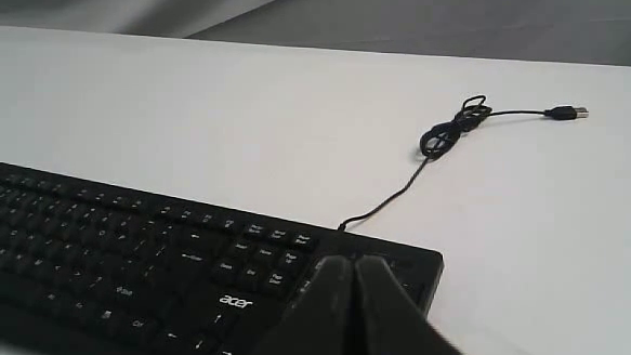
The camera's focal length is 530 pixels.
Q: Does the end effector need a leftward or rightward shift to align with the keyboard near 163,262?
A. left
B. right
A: A. left
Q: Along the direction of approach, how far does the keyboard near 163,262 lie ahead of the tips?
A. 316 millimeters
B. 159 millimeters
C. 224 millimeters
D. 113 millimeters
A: C. 224 millimeters
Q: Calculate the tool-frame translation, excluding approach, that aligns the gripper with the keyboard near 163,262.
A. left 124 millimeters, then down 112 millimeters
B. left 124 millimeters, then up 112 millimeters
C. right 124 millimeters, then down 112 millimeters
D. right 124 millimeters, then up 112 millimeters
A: A. left 124 millimeters, then down 112 millimeters
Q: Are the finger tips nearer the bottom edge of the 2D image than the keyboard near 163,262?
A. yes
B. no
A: A. yes
